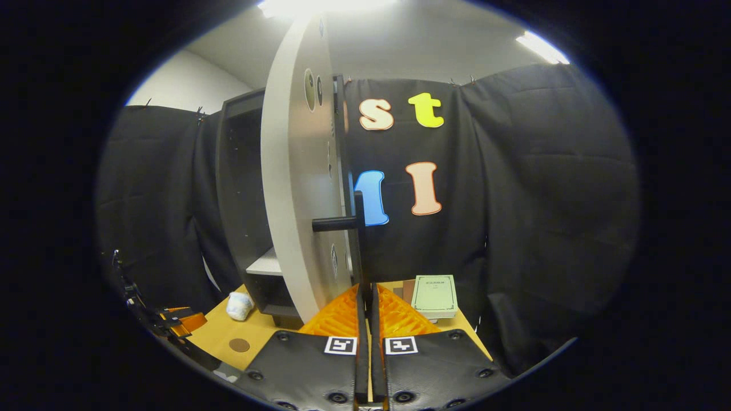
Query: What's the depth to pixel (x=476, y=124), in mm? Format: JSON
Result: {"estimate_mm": 736}
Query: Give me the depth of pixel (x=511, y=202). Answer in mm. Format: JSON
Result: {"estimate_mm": 630}
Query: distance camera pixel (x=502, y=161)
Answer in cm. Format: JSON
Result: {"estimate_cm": 64.6}
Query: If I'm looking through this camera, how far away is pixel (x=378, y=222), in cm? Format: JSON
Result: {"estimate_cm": 79.9}
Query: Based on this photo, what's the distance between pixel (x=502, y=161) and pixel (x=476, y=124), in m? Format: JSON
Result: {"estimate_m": 0.273}
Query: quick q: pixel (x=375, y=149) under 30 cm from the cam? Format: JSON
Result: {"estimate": false}
